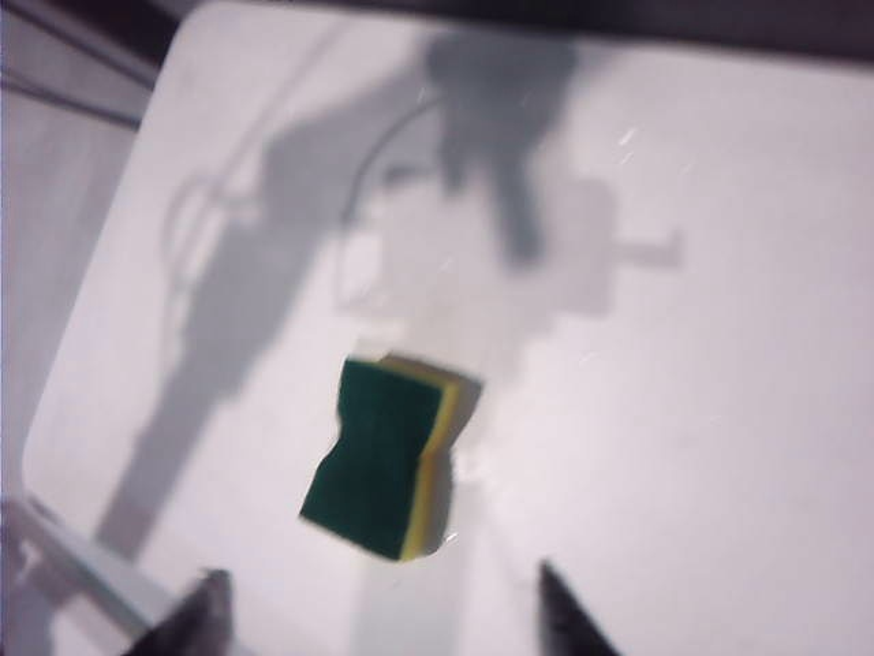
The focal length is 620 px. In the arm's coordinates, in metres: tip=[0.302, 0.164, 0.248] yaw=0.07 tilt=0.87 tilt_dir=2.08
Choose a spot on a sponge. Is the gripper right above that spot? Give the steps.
Sponge: at (385, 459)
Going straight down, the gripper lands at: (653, 498)
Gap right in the image ≈ -0.138 m
Gap up in the image ≈ 0.016 m
Image right, in the arm's axes = (cos(yaw), sin(yaw)) = (cos(0.07), sin(0.07)) = (0.998, 0.070)
Image up, in the arm's axes = (-sin(yaw), cos(yaw)) = (-0.070, 0.998)
Move = gap right × image right + gap up × image up = -0.138 × (0.998, 0.070) + 0.016 × (-0.070, 0.998) = (-0.139, 0.006) m
Target = tip + move = (0.302, 0.164) + (-0.139, 0.006) = (0.163, 0.170) m
Length of the move = √((-0.139)² + 0.006²) = 0.139 m
Lined up (within 0.02 m)? 0.139 ≥ 0.02, so no
